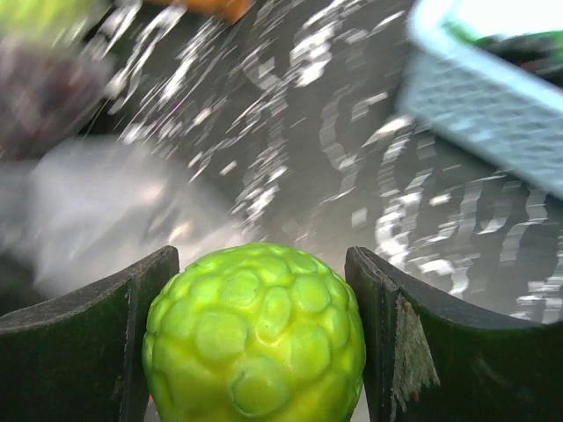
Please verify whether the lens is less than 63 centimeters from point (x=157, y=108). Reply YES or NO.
YES
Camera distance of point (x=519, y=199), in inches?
9.6
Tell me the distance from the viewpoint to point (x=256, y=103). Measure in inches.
10.6
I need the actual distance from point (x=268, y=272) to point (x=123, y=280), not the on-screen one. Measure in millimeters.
42
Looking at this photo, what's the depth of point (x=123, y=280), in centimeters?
10.0
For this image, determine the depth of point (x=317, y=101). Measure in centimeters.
26.7
